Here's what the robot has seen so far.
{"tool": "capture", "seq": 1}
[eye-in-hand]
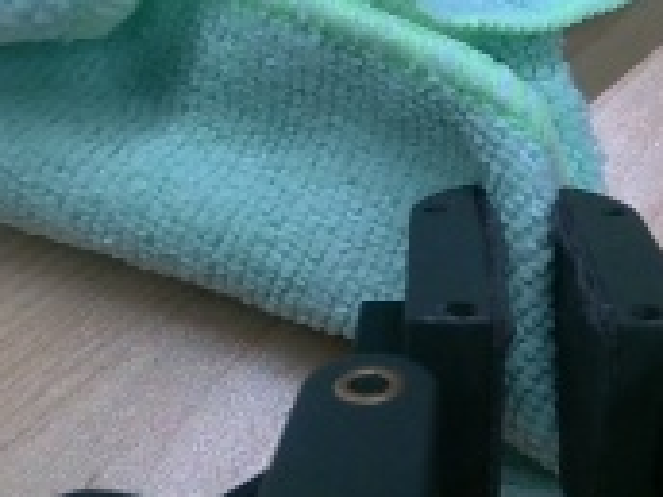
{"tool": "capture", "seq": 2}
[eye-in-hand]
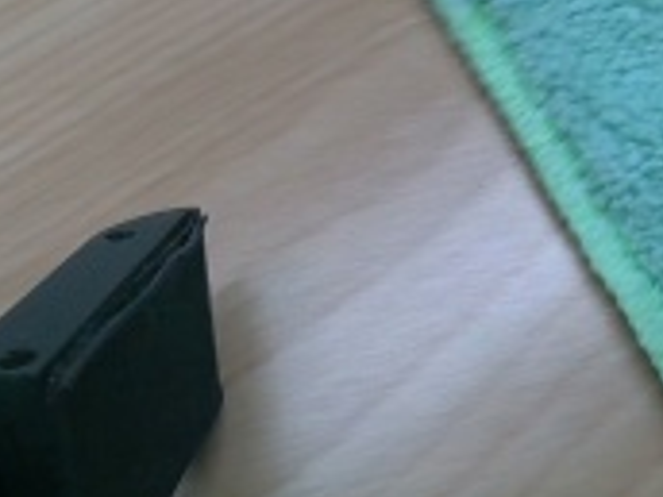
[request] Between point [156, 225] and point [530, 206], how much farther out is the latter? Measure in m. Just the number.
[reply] 0.022
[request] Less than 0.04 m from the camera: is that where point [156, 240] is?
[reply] Nope
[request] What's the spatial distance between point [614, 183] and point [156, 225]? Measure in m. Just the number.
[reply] 0.060
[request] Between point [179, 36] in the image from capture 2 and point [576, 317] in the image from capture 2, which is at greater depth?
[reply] point [179, 36] in the image from capture 2
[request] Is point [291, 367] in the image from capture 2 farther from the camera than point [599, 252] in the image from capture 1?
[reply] Yep
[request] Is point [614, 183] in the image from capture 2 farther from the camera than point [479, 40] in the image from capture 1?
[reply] Nope
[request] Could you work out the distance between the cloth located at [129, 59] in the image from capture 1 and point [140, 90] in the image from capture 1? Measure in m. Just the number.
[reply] 0.004
